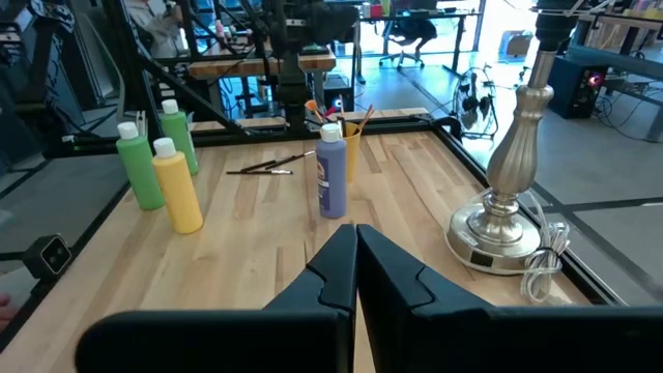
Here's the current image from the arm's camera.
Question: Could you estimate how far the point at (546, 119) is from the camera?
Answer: about 312 cm

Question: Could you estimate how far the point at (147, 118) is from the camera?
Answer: about 81 cm

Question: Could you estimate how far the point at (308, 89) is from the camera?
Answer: about 83 cm

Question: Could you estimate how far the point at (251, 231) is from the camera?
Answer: about 57 cm

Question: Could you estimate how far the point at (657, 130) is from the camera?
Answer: about 258 cm

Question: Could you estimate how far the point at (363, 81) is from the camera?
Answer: about 411 cm

